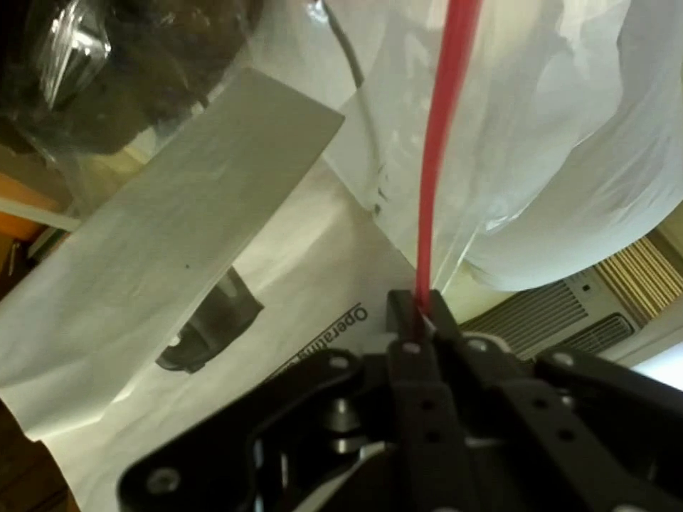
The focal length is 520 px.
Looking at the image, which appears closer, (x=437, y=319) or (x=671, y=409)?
(x=671, y=409)

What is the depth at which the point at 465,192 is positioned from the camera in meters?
0.374

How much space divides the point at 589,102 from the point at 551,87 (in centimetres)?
2.7

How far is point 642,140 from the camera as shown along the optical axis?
0.630 meters

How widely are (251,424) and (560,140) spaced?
1.128 ft

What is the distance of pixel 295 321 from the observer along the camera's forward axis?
177 mm

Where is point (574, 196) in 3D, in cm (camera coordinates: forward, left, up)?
(65.7, -28.8, 7.3)

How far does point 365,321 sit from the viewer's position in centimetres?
17.3

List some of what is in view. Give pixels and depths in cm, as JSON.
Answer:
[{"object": "white printed sheet", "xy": [321, 248], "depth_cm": 18.6}]

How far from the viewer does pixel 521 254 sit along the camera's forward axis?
80.5 cm

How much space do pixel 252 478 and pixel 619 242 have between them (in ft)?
2.680

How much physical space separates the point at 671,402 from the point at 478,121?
0.305m

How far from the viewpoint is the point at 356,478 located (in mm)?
89

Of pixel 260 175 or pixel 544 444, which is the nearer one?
pixel 544 444

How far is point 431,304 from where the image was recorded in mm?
155

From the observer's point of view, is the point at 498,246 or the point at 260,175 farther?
the point at 498,246

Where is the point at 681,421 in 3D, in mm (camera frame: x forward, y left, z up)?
(101, -64, -31)

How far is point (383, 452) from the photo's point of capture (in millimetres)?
96
